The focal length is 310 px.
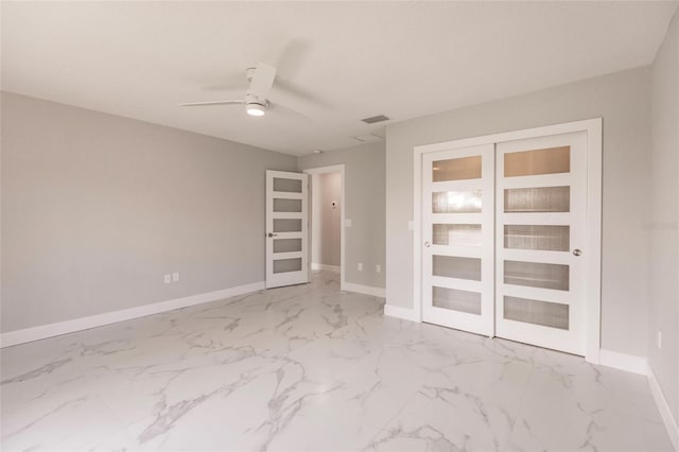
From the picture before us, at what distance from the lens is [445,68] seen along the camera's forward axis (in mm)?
2559

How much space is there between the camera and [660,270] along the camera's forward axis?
6.98 feet

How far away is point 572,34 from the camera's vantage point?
209 cm

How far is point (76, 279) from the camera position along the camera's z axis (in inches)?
137

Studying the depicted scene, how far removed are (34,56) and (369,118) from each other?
309 cm

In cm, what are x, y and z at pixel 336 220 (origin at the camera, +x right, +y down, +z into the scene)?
(-6, -14, 756)

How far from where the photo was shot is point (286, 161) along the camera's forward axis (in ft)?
19.3

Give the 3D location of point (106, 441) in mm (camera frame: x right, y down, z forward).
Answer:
(-1306, 1210, 1735)

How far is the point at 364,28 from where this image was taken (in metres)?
2.04

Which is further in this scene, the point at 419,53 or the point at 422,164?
the point at 422,164

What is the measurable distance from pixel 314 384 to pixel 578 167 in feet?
9.70

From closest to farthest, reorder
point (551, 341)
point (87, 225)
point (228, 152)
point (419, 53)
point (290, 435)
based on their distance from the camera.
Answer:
point (290, 435), point (419, 53), point (551, 341), point (87, 225), point (228, 152)

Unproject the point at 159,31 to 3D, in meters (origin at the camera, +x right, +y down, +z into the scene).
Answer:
(-1.22, -1.32, 2.09)

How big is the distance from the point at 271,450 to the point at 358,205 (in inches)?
159

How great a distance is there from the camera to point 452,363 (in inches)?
105

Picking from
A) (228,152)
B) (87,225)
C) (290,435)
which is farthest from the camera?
(228,152)

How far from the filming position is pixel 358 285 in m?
5.32

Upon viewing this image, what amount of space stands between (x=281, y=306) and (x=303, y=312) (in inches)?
18.2

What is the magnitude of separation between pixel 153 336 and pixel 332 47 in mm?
3296

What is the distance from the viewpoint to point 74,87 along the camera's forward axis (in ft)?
9.73

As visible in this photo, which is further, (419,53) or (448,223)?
(448,223)

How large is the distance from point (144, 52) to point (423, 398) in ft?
10.7
